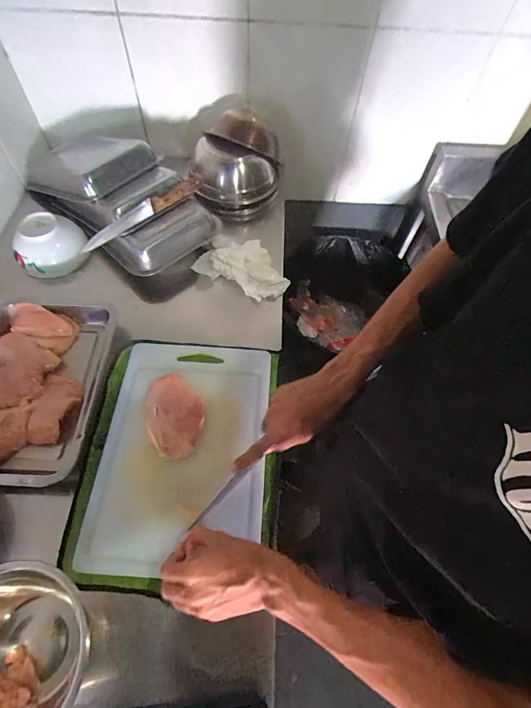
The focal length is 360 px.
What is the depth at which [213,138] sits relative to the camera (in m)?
0.789

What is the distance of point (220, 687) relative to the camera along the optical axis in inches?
16.61

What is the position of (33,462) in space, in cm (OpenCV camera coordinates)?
(-35.0, 16.4, 54.6)

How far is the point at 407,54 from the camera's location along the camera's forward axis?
73.3cm

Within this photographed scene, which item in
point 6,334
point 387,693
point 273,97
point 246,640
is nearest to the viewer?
point 387,693

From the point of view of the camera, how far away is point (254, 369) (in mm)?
616

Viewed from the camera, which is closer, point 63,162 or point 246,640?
point 246,640

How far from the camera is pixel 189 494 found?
0.504 meters

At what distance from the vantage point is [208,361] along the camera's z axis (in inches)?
24.60

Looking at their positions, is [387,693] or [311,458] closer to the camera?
[387,693]

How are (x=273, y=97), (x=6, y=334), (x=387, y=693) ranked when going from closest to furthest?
(x=387, y=693), (x=6, y=334), (x=273, y=97)

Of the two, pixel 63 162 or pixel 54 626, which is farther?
pixel 63 162

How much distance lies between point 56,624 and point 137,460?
0.713 feet

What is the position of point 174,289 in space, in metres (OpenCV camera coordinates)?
(-0.189, -0.133, 0.747)

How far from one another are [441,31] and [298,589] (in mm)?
983

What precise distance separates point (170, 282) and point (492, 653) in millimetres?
693

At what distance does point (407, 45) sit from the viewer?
0.715m

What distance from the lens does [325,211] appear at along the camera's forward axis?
3.658ft

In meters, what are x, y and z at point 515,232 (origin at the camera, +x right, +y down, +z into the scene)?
(0.220, -0.107, 0.319)

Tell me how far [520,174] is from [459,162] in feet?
2.413

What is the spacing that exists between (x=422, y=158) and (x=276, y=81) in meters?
0.422

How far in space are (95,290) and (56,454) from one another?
0.365m

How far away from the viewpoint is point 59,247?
718 mm
